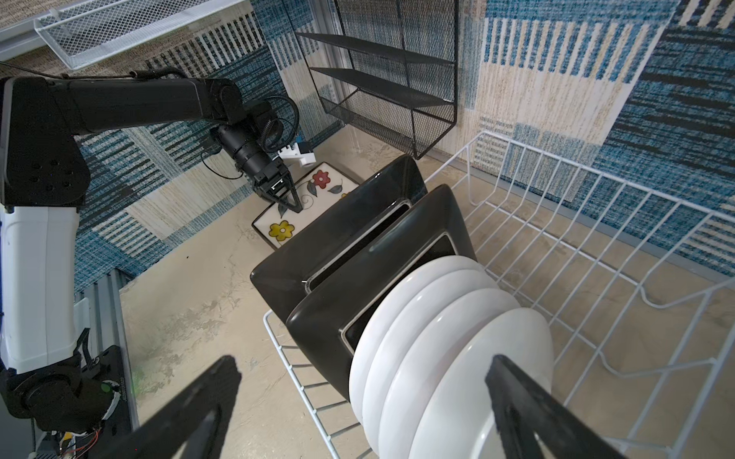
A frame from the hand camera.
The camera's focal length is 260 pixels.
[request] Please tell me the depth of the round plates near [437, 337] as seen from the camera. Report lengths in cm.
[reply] ~20.4 centimeters
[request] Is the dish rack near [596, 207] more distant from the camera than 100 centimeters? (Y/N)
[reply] N
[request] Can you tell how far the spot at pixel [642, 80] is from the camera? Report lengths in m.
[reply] ~0.319 meters
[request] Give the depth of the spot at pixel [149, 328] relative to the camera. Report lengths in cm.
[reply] ~49.4 centimeters
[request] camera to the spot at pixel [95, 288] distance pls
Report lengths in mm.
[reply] ~593 millimeters
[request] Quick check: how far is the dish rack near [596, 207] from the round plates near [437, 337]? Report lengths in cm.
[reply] ~42.2 centimeters
